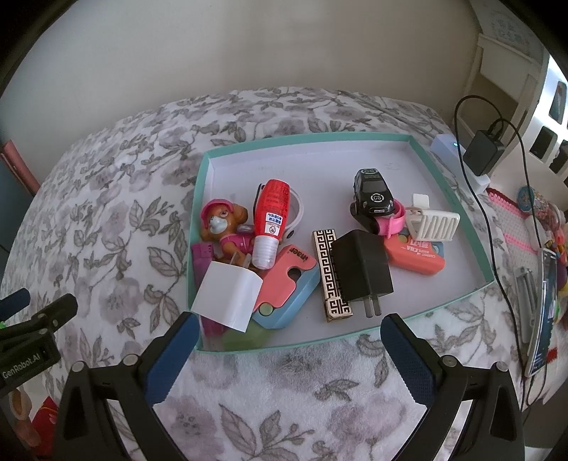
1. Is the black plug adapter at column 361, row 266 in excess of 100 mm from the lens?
Yes
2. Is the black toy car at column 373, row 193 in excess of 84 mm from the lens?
Yes
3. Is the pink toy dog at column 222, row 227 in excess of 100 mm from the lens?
Yes
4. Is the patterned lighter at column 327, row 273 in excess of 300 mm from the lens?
No
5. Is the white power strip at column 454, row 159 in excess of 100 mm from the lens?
Yes
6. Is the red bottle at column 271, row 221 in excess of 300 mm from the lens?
No
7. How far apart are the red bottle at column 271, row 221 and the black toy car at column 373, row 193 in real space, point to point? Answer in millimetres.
89 mm
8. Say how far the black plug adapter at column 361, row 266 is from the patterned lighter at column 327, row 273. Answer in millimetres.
33 mm
